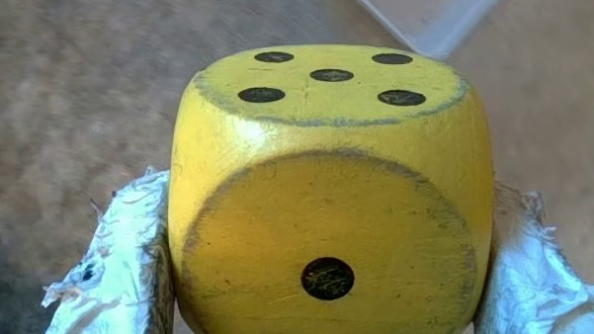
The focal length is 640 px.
From this vantage point, how far off is the spot at pixel 126,70? Answer in a sentence. The depth at the spot at pixel 126,70 is 49.9 centimeters.
Find the depth of the spot at pixel 449,44. Answer in a sentence. Seen from the camera, the spot at pixel 449,44 lies at a depth of 50.4 centimeters.
How far from the spot at pixel 126,70 is the spot at pixel 120,161? Reply in plain English. Straight-line distance, the spot at pixel 120,161 to the spot at pixel 126,70: 7.1 centimeters.
In the actual world, the spot at pixel 262,22 is how far from the spot at pixel 449,44? Answer in a sentence. Taking depth into account, the spot at pixel 262,22 and the spot at pixel 449,44 are 14.4 centimeters apart.
